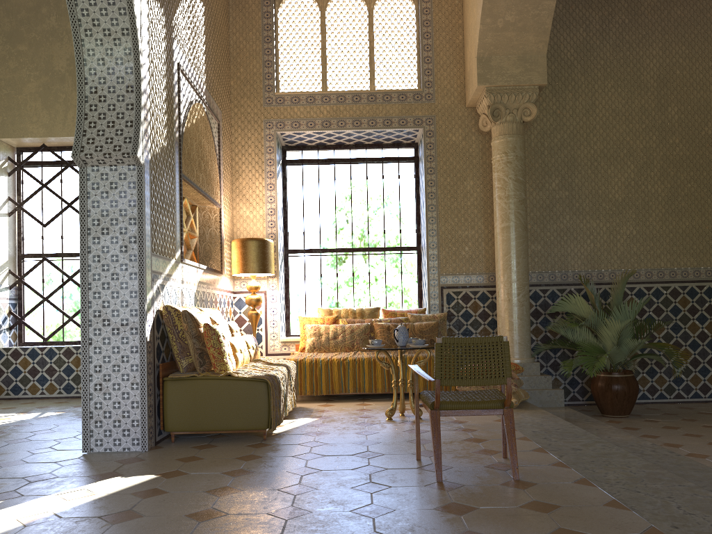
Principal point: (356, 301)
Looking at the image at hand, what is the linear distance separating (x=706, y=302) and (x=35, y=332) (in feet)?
42.3

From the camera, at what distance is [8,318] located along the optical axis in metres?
12.0

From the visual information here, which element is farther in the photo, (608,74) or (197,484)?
(608,74)

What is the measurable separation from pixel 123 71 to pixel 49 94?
6.25m

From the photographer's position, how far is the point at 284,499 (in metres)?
4.75

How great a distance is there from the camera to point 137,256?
21.9 feet

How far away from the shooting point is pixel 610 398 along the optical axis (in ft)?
33.1

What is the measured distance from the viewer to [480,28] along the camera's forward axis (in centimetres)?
1037

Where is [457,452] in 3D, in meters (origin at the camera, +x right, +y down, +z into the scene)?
(1.02, 1.53, 6.20)

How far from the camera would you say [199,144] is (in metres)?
9.27

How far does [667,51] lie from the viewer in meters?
11.8

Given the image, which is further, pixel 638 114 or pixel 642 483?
pixel 638 114

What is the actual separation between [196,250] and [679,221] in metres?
8.93

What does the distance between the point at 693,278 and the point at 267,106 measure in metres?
8.73

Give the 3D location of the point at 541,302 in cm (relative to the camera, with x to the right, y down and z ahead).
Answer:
(351, 1, 1166)

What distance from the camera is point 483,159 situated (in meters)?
11.7

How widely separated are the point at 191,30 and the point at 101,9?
2633 mm

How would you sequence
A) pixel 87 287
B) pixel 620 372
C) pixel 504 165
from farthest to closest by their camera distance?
1. pixel 504 165
2. pixel 620 372
3. pixel 87 287

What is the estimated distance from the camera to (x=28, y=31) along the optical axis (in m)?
11.8

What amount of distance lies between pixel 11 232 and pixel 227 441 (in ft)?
26.0

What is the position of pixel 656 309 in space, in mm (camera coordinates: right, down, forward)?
(5678, 145, 11650)

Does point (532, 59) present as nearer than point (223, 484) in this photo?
No

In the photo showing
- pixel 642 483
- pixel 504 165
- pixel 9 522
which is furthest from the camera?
pixel 504 165
